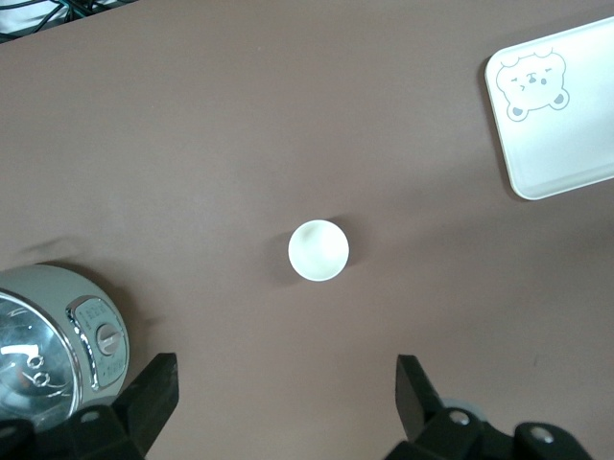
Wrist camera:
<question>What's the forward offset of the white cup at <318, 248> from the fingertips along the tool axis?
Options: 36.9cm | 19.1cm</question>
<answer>36.9cm</answer>
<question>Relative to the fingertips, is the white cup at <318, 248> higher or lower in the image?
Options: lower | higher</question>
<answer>higher</answer>
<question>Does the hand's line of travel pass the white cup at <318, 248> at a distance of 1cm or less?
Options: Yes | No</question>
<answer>No</answer>
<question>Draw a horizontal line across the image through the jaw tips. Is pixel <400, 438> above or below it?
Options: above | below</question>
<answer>below</answer>
